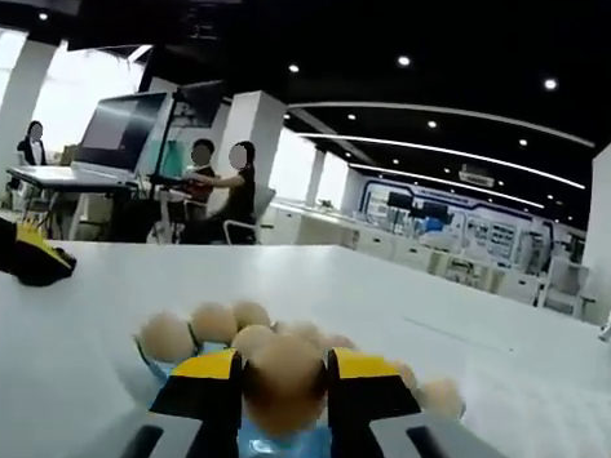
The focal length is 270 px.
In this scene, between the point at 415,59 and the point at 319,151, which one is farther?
the point at 319,151

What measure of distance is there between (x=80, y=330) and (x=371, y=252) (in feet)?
9.197

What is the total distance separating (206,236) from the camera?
222.3 cm

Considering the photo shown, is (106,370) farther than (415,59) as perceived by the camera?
No

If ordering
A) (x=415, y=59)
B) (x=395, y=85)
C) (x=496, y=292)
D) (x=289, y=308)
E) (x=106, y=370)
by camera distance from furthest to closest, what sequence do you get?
(x=395, y=85) → (x=415, y=59) → (x=496, y=292) → (x=289, y=308) → (x=106, y=370)

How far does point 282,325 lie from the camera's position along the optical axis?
0.239 metres

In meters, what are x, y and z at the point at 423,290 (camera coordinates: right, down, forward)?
(0.329, 0.173, 0.700)

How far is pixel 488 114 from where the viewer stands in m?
3.055

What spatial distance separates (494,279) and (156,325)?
3.221 m

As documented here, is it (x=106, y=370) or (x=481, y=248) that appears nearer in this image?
(x=106, y=370)

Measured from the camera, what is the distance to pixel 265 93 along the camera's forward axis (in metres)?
4.375

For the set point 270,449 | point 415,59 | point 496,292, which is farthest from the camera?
point 415,59

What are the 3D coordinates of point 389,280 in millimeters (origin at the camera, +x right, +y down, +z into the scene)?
(241, 147, 747)

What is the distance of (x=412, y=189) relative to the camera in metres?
6.213

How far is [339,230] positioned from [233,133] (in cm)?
272.3

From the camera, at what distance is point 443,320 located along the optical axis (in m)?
0.482

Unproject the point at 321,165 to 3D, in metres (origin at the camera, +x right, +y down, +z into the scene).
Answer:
(0.355, -1.409, 5.983)

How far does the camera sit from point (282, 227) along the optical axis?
140.07 inches

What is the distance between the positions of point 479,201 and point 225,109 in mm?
6135

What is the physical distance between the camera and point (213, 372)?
80 millimetres

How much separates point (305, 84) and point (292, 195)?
8.426 feet

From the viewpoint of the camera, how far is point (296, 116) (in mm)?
5647

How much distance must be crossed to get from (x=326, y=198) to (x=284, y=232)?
8.994 ft
